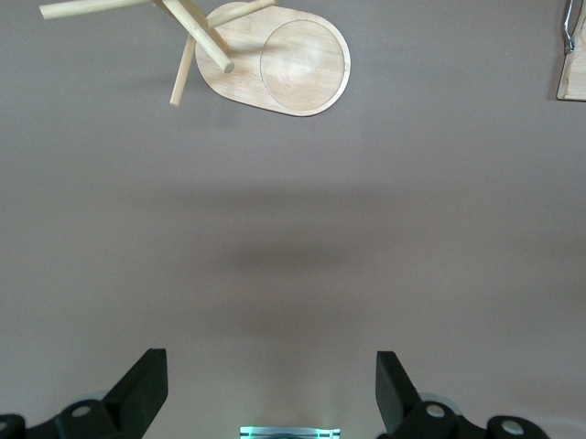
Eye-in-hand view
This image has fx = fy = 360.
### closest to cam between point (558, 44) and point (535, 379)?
point (558, 44)

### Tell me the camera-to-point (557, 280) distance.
60.2 centimetres

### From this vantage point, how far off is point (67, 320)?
61.1 centimetres

